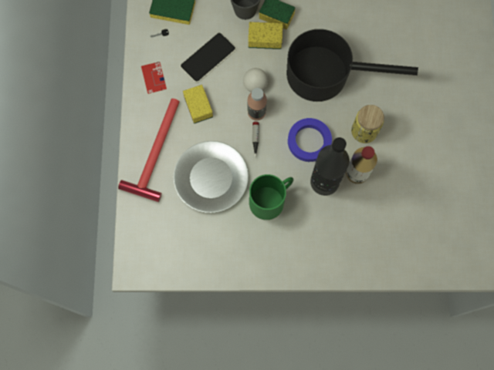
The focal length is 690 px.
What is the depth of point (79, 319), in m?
2.32
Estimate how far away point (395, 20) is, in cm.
191.7
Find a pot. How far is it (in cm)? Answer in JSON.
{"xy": [327, 65], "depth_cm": 187.6}
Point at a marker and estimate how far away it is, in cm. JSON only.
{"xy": [255, 136], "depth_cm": 180.4}
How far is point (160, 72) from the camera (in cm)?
187.4
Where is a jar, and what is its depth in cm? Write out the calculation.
Pixel: (367, 123)
Endpoints: (356, 118), (380, 130)
Apparent span = sqrt((380 - 356)**2 + (130 - 118)**2) = 27 px
Physical span ~ 6.9 cm
Depth = focal length * physical span / apparent span = 690 * 6.9 / 27 = 176.3 cm
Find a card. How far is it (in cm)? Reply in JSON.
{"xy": [153, 77], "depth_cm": 187.0}
